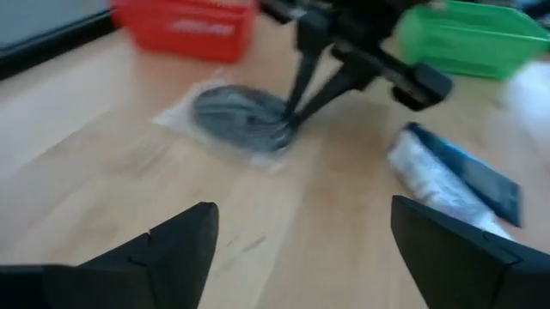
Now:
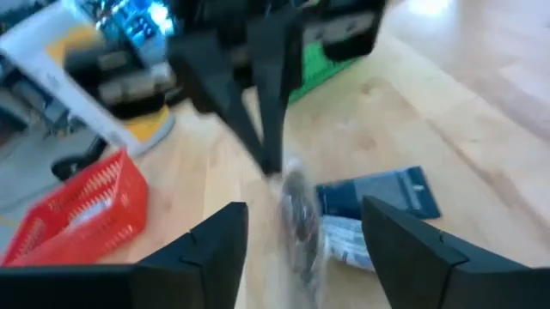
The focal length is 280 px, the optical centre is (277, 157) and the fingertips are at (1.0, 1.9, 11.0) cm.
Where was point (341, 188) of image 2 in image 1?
[453, 150]
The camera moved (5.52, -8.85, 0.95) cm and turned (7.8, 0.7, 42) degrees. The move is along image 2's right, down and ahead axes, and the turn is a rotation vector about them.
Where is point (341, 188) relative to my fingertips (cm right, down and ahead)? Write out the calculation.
Match in image 1: (453, 150)
Lens distortion: small
With the camera's turn undone = (453, 150) rotated by (-7.8, -0.7, -42) degrees = (409, 73)
Shift in y = 73 - 188 = -115 px
Pixels from centre = 73 - 157 = -84 px
Depth = (focal length · move down - pixels from centre · move ahead) / shift = (280 · (-8.85) - (-84) · 0.95) / (-115) = (-2478 - (-79.8)) / (-115) = -2398.2 / (-115) = 20.9 cm
Right of the camera = (x - centre x) · depth / focal length = (341 - 277) · 20.9 / 280 = 4.8 cm
Down from the camera = (y - centre y) · depth / focal length = (188 - 157) · 20.9 / 280 = 2.3 cm
From the fingertips = (right, down, depth) - fingertips = (4.8, 2.3, 20.9) - (1.0, 1.9, 11.0) = (3.8, 0.4, 9.9) cm
Would the fingertips close on that exact spot? no
